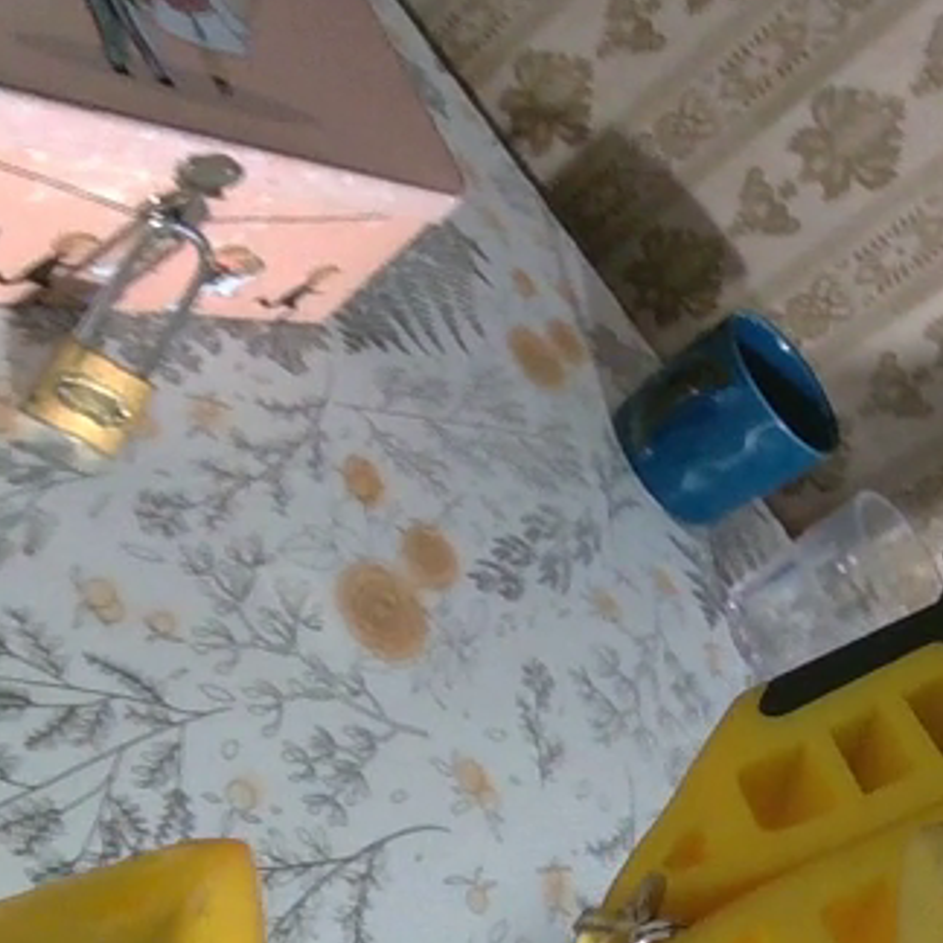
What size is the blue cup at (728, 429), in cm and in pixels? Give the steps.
Physical size ~ 8.6 cm
Edges: (677, 352), (771, 493)
Size in pixels = sqrt((771 - 677)**2 + (493 - 352)**2) = 169 px
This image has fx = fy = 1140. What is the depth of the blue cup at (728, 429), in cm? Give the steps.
Depth = focal length * physical size / size in pixels = 1140 * 8.6 / 169 = 58.0 cm
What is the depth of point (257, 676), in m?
0.346
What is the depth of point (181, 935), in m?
0.078
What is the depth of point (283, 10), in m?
0.396
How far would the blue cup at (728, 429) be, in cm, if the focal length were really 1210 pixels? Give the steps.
Depth = focal length * physical size / size in pixels = 1210 * 8.6 / 169 = 61.6 cm
